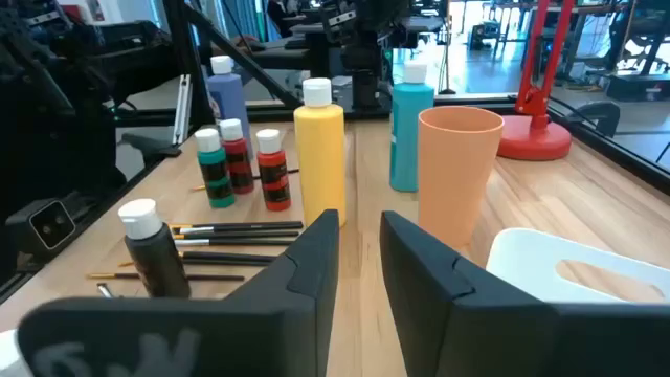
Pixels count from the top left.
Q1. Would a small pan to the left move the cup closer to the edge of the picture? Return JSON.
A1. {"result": "yes"}

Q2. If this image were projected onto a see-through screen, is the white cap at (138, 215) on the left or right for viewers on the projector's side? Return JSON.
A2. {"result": "left"}

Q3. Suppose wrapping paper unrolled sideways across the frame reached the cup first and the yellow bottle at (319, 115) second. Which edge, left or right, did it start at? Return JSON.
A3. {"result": "right"}

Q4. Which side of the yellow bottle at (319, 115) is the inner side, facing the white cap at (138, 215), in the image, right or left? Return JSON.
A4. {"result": "left"}

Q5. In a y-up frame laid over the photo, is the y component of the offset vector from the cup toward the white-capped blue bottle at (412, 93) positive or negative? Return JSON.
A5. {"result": "positive"}

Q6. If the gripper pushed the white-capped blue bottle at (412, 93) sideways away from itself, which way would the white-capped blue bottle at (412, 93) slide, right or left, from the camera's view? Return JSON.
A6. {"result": "right"}

